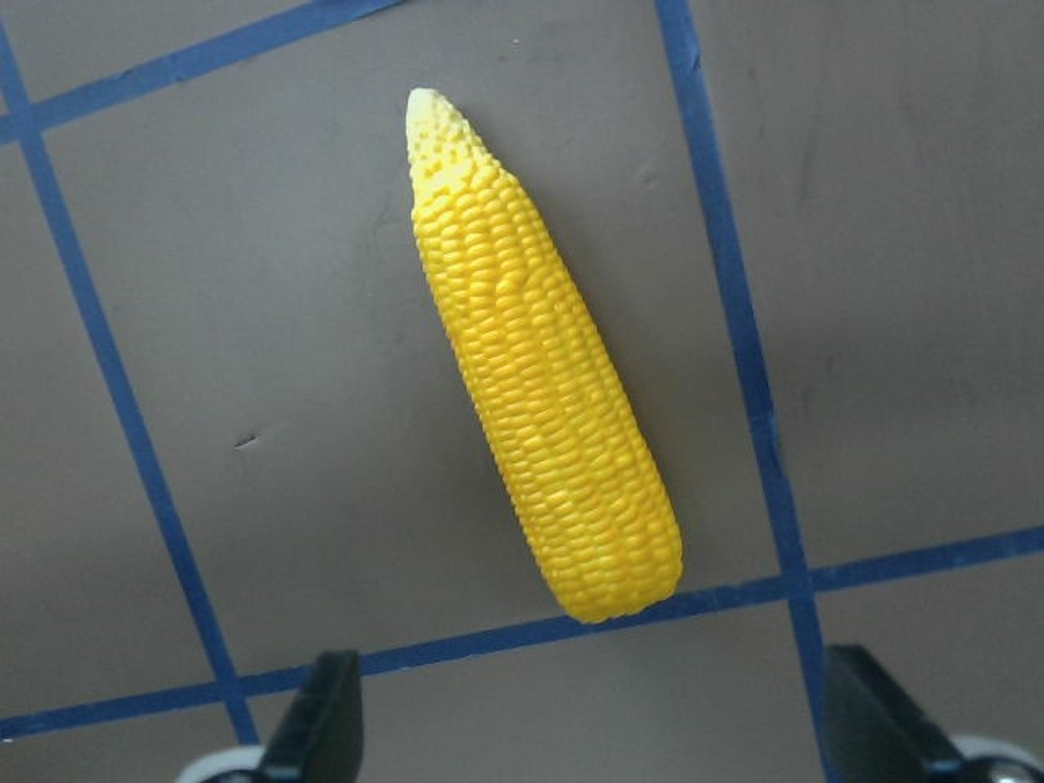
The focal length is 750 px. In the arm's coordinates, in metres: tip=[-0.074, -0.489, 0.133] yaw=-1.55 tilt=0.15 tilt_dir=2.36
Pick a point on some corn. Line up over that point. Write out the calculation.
Corn: pixel (575, 460)
Spot straight below the gripper: (593, 525)
Gap right in the image ≈ -0.007 m
Gap up in the image ≈ 0.021 m
Image right, in the arm's axes = (cos(yaw), sin(yaw)) = (cos(-1.55), sin(-1.55)) = (0.021, -1.000)
Image up, in the arm's axes = (-sin(yaw), cos(yaw)) = (1.000, 0.021)
Move = gap right * image right + gap up * image up = -0.007 * (0.021, -1.000) + 0.021 * (1.000, 0.021) = (0.021, 0.007) m
New position = tip + move = (-0.074, -0.489) + (0.021, 0.007) = (-0.053, -0.482) m
Length of the move = sqrt(0.021^2 + 0.007^2) = 0.022 m
Lined up to begin with (within 0.02 m)? 0.022 >= 0.02, so no
